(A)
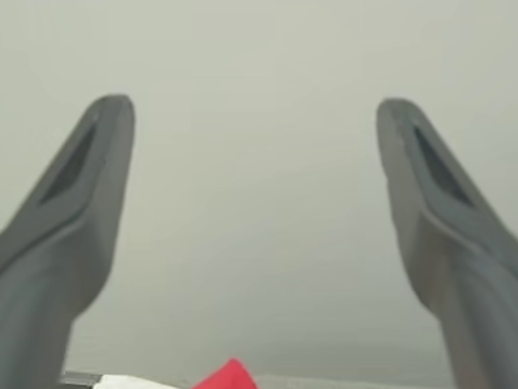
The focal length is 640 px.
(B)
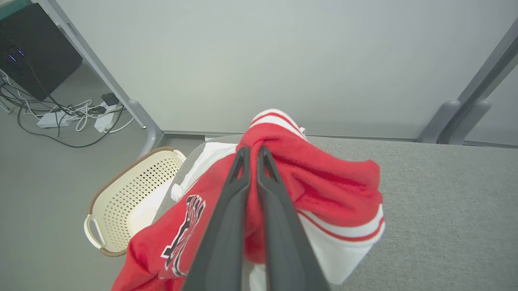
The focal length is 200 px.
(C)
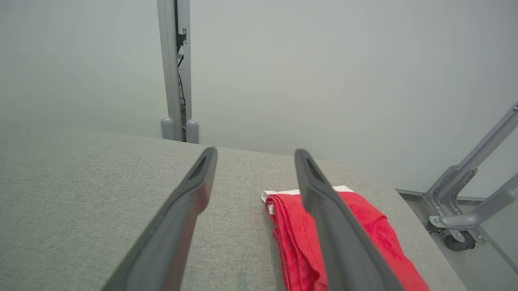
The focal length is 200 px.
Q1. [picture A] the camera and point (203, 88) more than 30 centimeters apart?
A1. Yes

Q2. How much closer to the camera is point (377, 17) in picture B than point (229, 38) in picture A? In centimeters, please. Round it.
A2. 21

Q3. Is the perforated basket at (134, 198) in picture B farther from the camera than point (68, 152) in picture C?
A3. Yes

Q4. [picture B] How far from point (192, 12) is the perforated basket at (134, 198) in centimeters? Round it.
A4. 54

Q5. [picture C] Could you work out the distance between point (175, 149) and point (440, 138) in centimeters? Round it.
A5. 84

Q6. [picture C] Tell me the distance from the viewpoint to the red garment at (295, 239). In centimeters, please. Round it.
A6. 18

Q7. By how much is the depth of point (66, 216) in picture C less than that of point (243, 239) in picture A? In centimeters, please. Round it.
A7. 50

